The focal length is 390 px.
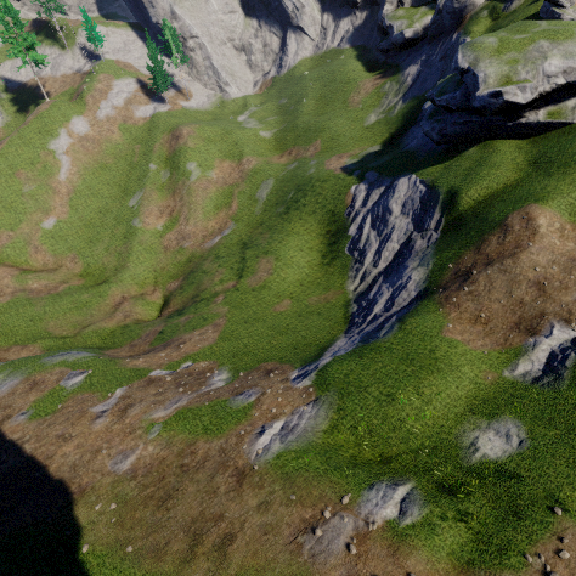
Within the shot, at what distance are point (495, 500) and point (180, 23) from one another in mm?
80580

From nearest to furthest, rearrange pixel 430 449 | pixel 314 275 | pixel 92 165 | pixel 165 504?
pixel 430 449, pixel 165 504, pixel 314 275, pixel 92 165

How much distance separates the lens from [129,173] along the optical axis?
59.0 m

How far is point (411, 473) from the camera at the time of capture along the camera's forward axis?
1669 centimetres

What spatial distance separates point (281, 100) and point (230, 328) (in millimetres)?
48757

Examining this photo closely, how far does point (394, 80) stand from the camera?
5366 cm

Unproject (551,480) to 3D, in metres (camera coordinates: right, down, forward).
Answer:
(9.76, 7.10, 14.08)

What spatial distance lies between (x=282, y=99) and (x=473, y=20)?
32423mm

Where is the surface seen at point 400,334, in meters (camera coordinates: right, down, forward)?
(6.69, 2.72, 22.69)

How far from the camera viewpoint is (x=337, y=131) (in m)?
52.7

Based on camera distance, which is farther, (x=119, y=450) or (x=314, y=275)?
(x=314, y=275)

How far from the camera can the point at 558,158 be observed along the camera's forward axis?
1014 inches

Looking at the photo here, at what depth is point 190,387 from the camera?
2629cm

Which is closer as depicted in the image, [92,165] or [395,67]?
[395,67]

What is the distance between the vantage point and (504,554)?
41.6 ft

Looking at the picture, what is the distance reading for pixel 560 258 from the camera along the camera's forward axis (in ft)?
71.1

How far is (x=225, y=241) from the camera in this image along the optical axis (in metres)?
47.5

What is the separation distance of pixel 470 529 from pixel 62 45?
90616 mm

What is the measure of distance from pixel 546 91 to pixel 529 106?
138cm

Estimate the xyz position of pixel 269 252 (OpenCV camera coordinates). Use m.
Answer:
(-1.88, -3.86, 41.17)

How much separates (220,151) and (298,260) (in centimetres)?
2749

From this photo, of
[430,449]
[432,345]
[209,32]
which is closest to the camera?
[430,449]

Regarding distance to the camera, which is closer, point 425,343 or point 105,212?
point 425,343
